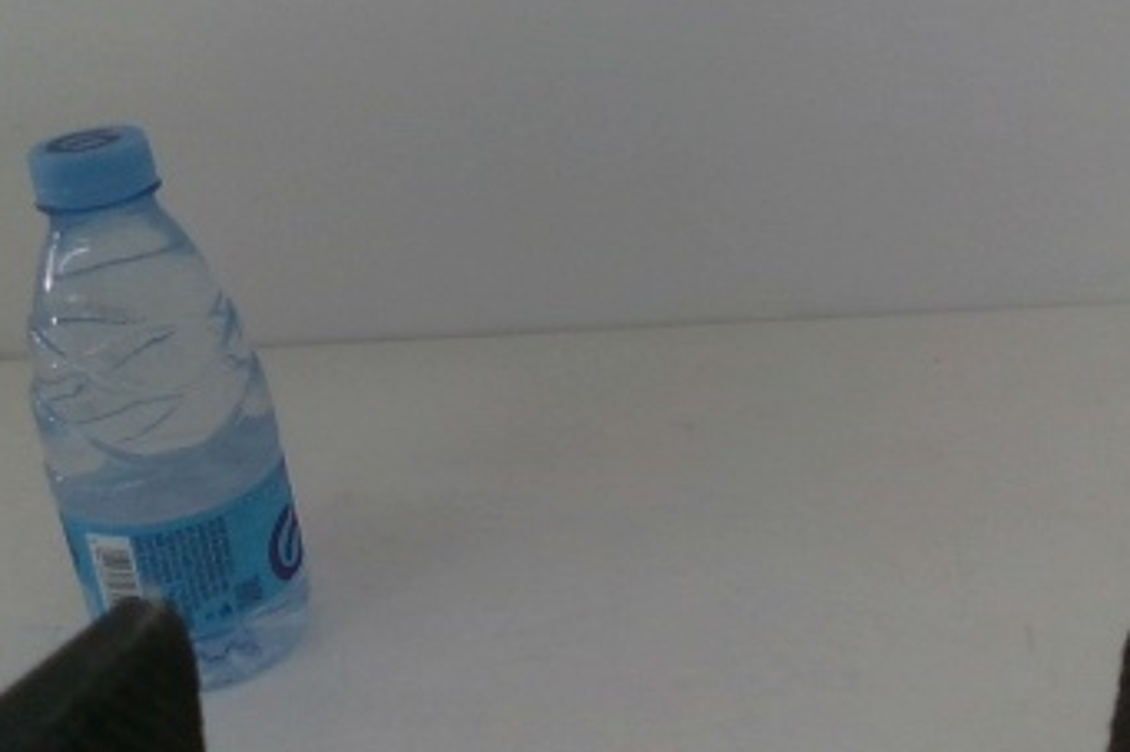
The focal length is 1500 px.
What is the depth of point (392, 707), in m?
0.422
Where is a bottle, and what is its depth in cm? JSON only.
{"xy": [154, 409], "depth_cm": 40.7}
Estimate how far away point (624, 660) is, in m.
0.433
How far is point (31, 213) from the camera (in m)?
0.662
